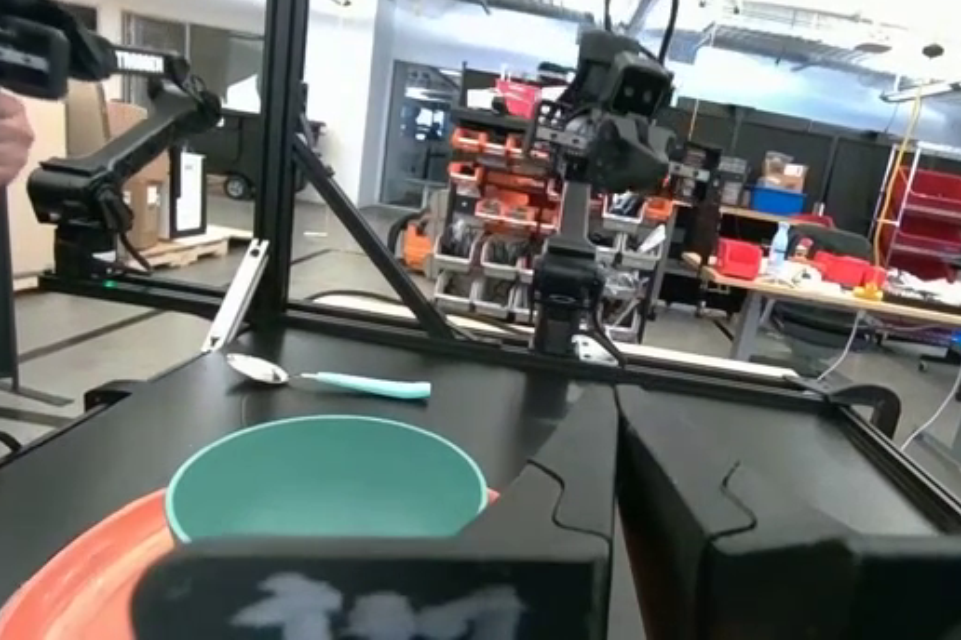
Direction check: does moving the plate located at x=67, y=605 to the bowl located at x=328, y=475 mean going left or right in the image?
right
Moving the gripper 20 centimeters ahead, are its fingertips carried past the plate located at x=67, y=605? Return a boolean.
true
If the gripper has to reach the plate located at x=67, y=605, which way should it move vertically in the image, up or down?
down
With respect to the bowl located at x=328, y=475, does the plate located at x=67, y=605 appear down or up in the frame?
down
